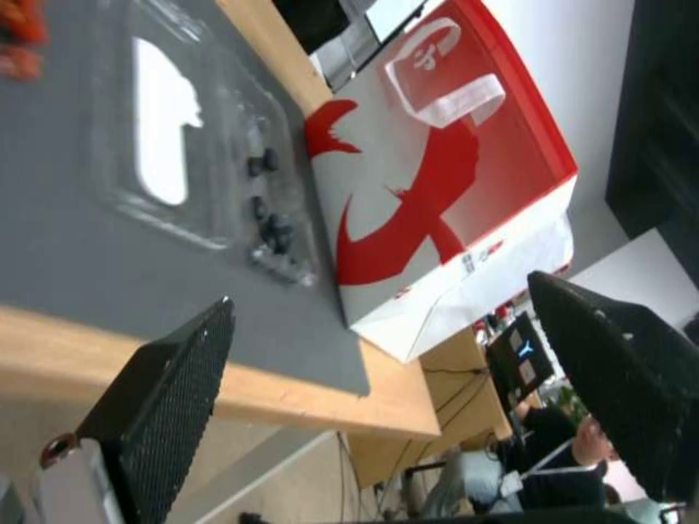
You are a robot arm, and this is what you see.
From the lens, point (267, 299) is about 29.8 cm away.
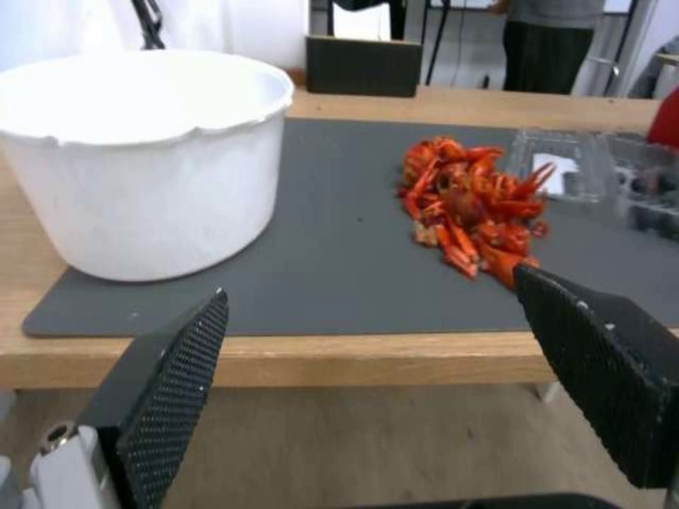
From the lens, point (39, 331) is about 21.0 cm away.
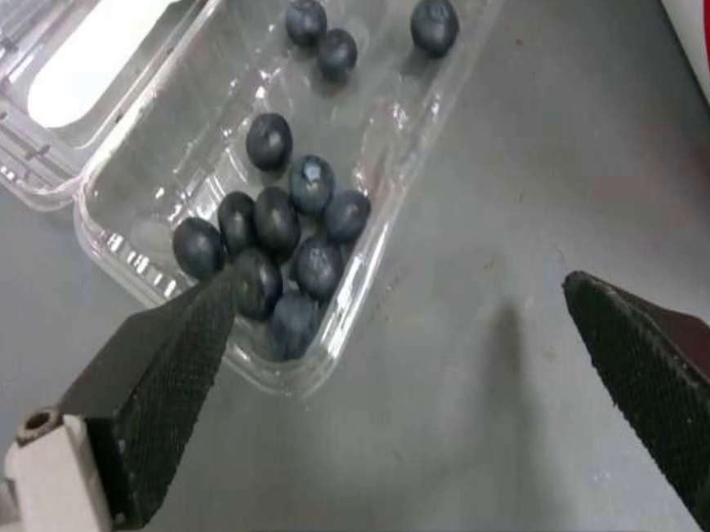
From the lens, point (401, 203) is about 16.1 cm away.
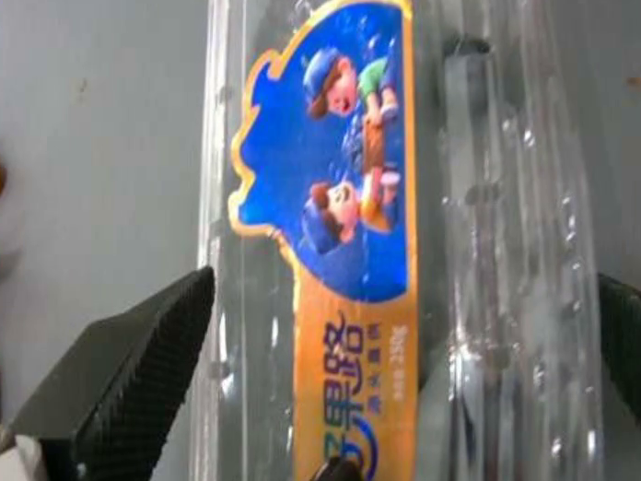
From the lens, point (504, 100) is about 14.5 cm away.
